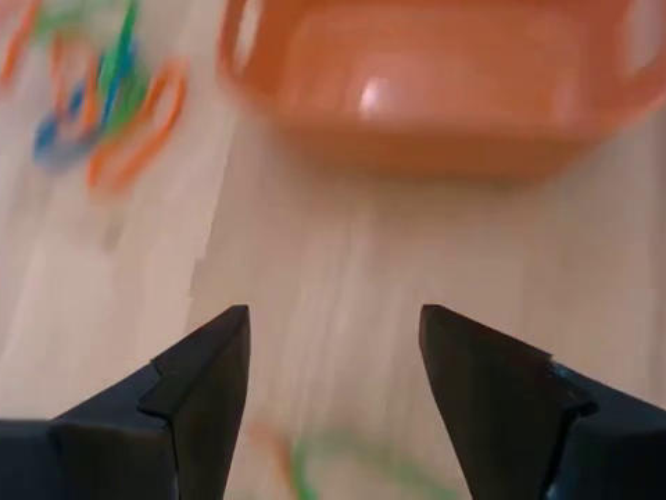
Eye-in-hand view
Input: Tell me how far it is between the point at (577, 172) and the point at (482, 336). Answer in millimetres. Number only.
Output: 143
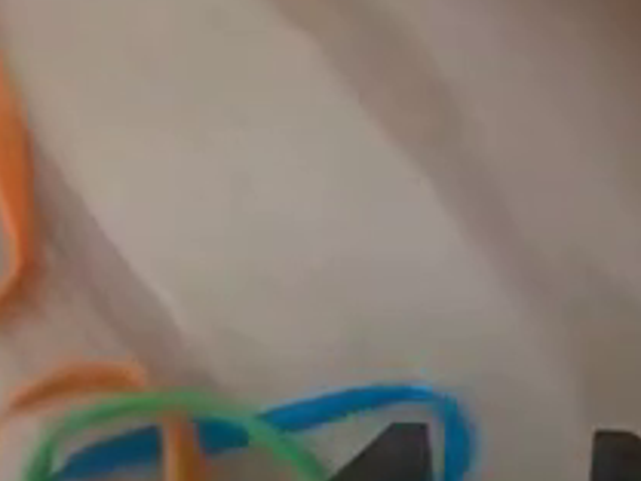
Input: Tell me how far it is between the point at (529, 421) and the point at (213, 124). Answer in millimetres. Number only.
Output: 58
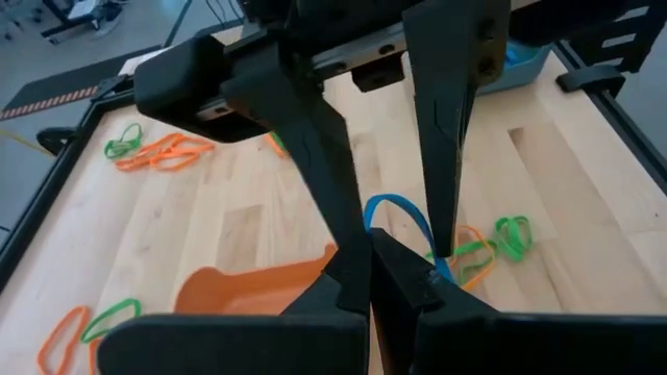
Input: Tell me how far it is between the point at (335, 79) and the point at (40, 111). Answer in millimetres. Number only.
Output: 3346
